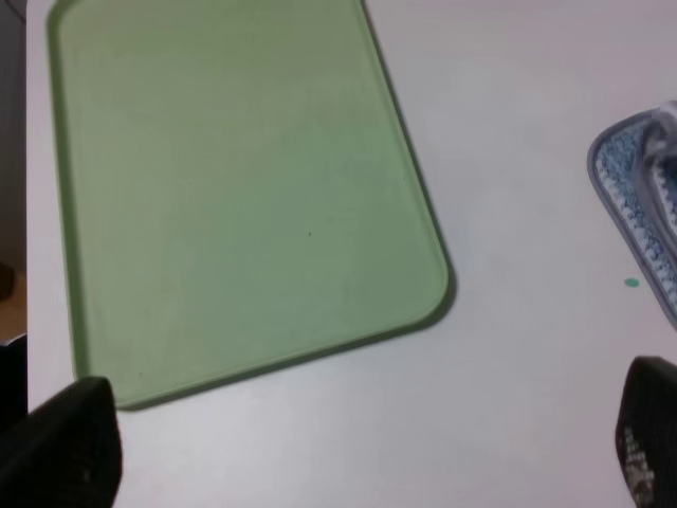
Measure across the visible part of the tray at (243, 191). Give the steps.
Physical size ≈ 27.9 cm
Edge pixels: (60, 208), (419, 176)
Size in the image = √((419 − 60)² + (208 − 176)²) = 360 px
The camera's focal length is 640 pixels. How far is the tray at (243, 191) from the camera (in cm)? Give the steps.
Depth = focal length × physical size ÷ size in the image = 640 × 27.9 ÷ 360 = 49.6 cm
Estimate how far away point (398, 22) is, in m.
0.518
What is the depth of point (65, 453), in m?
0.091
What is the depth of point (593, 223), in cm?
43.0
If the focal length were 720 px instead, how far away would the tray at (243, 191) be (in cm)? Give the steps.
Depth = focal length × physical size ÷ size in the image = 720 × 27.9 ÷ 360 = 55.8 cm
